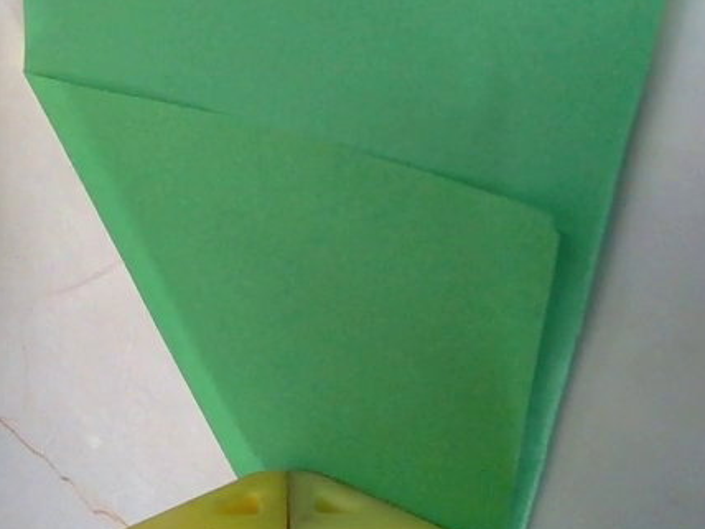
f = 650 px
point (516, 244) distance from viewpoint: 64mm
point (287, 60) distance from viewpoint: 75mm
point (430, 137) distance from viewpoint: 67mm
